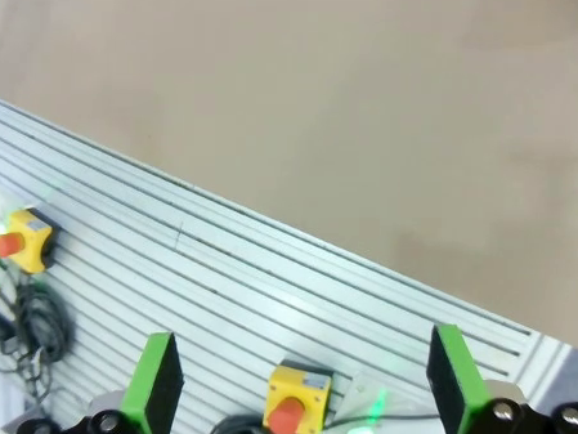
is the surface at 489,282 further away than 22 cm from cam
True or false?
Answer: true
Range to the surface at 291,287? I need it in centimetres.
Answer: The range from the camera to the surface at 291,287 is 59.0 cm.
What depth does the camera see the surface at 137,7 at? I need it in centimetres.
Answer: The estimated depth of the surface at 137,7 from the camera is 44.3 cm.
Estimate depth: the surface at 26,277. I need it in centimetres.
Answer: In camera coordinates, the surface at 26,277 has a depth of 73.2 cm.
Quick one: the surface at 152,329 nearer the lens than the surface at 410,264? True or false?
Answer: false
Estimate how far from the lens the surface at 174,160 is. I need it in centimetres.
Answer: Looking through the camera, the surface at 174,160 is about 45.8 cm away.
